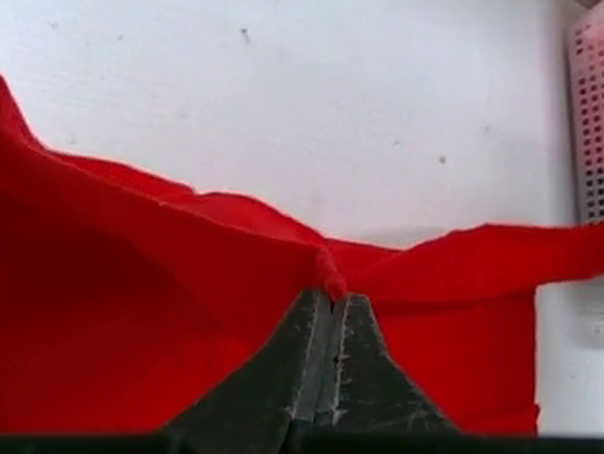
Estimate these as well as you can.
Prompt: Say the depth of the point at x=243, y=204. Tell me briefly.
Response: Roughly 46.0 cm.

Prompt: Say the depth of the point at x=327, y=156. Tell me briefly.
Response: Roughly 51.6 cm.

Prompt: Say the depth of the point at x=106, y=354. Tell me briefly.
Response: Roughly 37.5 cm.

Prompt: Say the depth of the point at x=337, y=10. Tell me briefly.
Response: Roughly 53.8 cm.

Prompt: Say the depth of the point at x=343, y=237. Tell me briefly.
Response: Roughly 51.9 cm.

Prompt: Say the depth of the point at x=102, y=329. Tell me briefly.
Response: Roughly 37.5 cm.

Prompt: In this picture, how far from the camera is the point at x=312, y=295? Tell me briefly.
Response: The depth is 14.2 cm.

